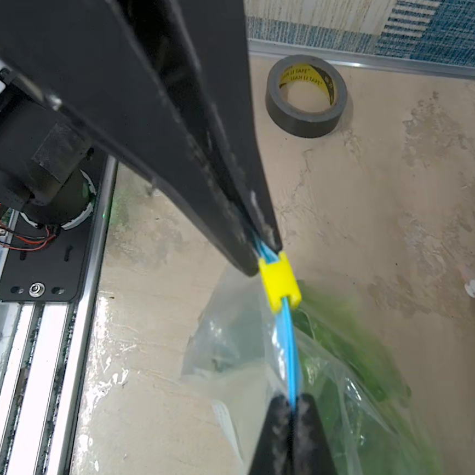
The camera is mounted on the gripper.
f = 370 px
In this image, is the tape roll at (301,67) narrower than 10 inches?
Yes
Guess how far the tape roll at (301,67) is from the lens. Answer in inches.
19.8
